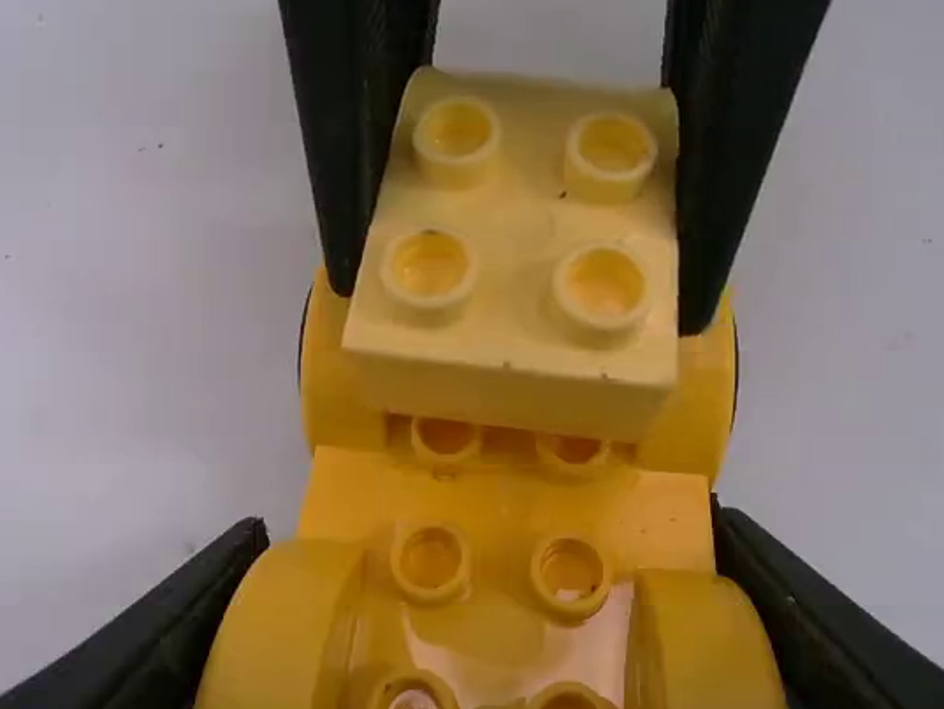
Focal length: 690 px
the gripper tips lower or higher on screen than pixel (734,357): lower
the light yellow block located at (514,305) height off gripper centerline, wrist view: up by 4.1 centimeters
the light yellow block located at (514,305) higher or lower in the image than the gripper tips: higher
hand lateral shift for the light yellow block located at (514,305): right by 0.3 centimeters
